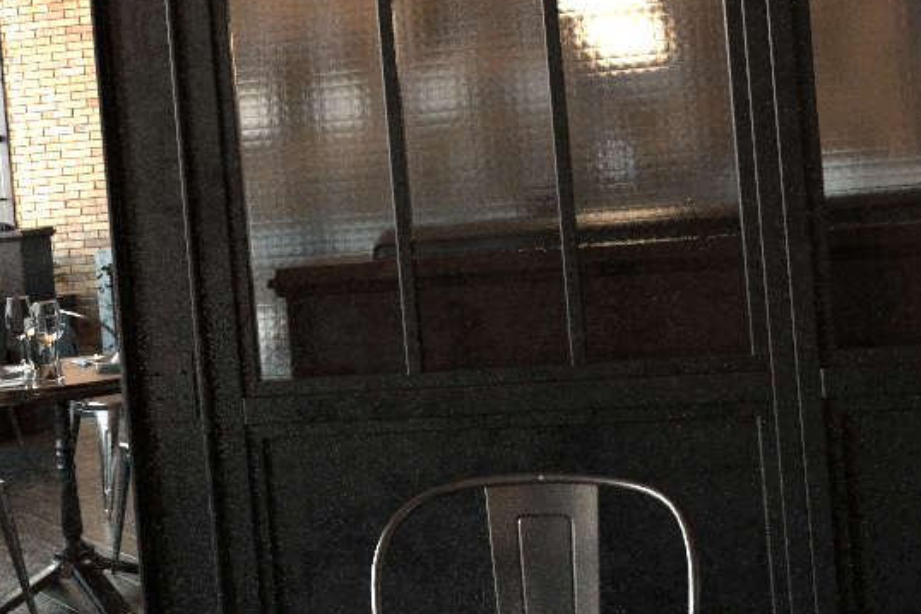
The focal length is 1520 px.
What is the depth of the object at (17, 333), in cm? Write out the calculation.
Opposite edges: (20, 295), (22, 362)
True size ≈ 23.0 cm
Size in pixels = √((22 − 20)² + (362 − 295)²) = 67 px
Distance = focal length × true size ÷ size in pixels = 1520 × 23.0 ÷ 67 = 521.8 cm
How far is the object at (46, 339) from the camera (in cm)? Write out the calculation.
Opposite edges: (47, 300), (56, 377)
True size ≈ 24.8 cm
Size in pixels = √((56 − 47)² + (377 − 300)²) = 78 px
Distance = focal length × true size ÷ size in pixels = 1520 × 24.8 ÷ 78 = 483.3 cm
